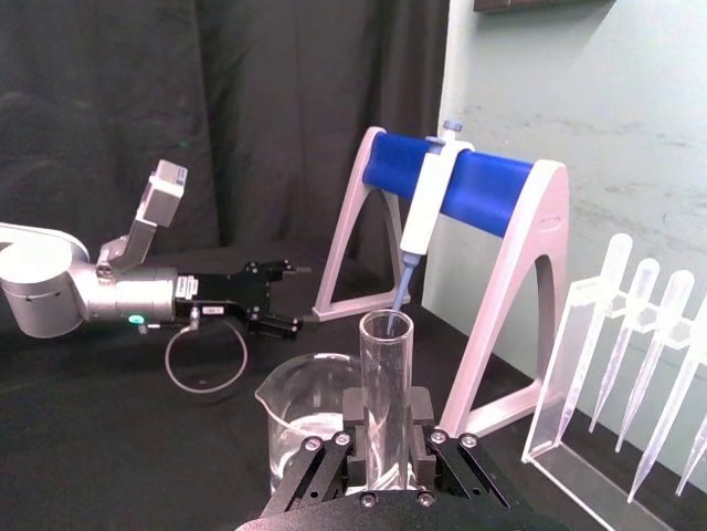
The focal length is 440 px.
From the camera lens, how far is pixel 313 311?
2.156ft

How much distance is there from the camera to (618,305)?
334 mm

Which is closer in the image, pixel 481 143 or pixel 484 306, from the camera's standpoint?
pixel 484 306

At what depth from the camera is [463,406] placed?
1.364ft

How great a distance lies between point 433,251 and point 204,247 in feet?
1.790

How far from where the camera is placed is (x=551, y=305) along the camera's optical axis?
43.1 centimetres

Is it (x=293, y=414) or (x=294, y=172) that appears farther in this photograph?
(x=294, y=172)

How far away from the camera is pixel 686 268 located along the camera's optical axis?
0.631 meters

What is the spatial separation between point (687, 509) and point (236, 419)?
42.6 cm

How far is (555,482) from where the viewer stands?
1.310 ft

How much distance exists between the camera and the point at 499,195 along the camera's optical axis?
1.320 feet

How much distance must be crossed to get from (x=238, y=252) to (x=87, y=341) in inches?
13.79

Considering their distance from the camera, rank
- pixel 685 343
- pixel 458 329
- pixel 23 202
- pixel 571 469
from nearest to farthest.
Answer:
pixel 685 343
pixel 571 469
pixel 23 202
pixel 458 329

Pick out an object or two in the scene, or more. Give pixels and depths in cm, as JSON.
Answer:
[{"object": "tube", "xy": [387, 377], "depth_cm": 13.5}]

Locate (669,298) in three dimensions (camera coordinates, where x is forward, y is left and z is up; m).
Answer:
(0.303, -0.223, -0.022)

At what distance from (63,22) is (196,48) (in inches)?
7.35

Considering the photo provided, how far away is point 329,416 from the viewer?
1.230 ft

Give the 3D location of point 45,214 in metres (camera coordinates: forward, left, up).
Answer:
(0.725, 0.516, 0.088)
